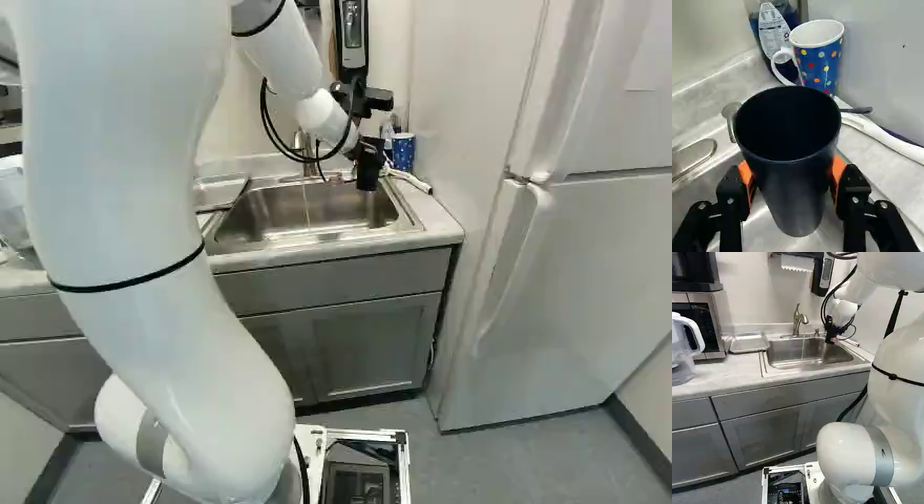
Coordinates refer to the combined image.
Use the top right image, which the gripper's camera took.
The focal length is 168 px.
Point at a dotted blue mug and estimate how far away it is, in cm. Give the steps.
Pixel: (819, 60)
Endpoints: (778, 49), (839, 59)
Size in the image = √((839 - 778)² + (59 - 49)²) = 62 px
Real size ≈ 10.2 cm
Depth = focal length × real size / size in the image = 168 × 10.2 / 62 = 27.6 cm
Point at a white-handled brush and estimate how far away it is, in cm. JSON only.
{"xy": [898, 145], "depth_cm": 26.3}
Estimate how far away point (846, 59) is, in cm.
30.4
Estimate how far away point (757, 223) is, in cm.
25.8
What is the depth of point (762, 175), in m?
0.10
